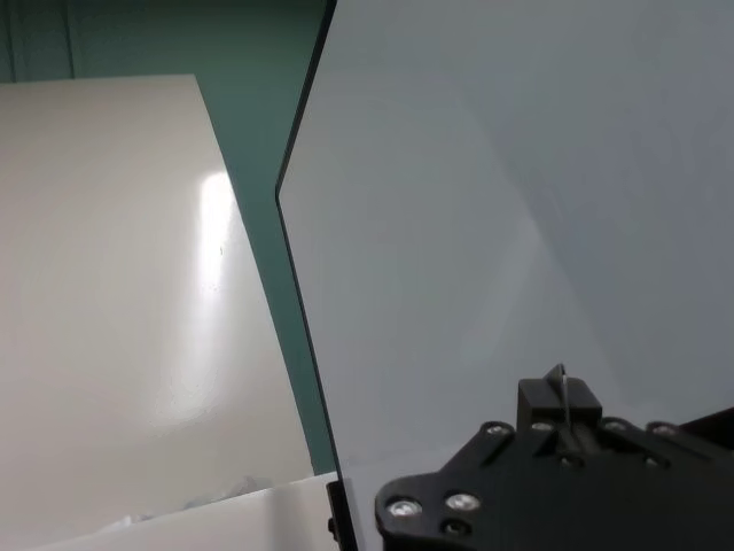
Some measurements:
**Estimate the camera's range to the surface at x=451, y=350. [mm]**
505 millimeters.

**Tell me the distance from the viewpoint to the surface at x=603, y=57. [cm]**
It's 31.9 centimeters away.

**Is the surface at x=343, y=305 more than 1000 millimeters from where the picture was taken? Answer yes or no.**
no

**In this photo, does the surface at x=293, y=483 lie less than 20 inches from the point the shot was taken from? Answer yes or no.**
no

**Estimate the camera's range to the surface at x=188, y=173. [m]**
Its depth is about 1.590 meters.

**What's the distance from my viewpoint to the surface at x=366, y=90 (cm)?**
The depth is 59.9 centimeters.

